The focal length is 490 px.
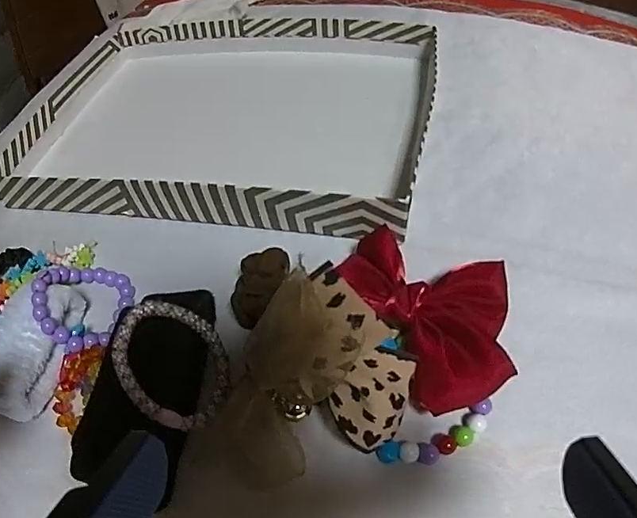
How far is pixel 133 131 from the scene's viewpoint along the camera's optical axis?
1.260 feet

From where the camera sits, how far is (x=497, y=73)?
1.306 feet

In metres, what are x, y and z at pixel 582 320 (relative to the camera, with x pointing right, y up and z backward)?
(0.146, -0.032, -0.239)

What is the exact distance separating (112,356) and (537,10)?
0.576 metres

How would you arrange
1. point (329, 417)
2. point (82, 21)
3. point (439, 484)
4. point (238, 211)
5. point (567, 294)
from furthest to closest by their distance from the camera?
point (82, 21), point (238, 211), point (567, 294), point (329, 417), point (439, 484)

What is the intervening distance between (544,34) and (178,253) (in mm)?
442

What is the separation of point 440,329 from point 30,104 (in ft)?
1.666

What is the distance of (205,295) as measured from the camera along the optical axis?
0.795 ft

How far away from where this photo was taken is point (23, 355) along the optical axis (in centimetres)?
22.5

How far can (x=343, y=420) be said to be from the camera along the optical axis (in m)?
0.193

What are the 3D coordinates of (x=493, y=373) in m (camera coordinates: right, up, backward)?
(0.078, -0.050, -0.202)

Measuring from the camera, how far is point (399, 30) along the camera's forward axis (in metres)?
0.391

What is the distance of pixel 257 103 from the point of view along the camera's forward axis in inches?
15.12

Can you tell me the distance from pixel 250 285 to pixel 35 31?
3.823 ft

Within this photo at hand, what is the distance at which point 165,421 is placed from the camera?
197 millimetres

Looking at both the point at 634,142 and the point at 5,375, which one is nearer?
the point at 5,375

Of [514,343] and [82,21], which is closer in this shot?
[514,343]

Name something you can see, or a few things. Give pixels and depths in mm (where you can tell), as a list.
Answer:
- shallow striped tray [192,199]: 287 mm
- braided ring [170,359]
- multicolour bead bracelet [436,443]
- purple bead bracelet [80,284]
- fluffy white band [9,368]
- leopard bow [366,368]: 189 mm
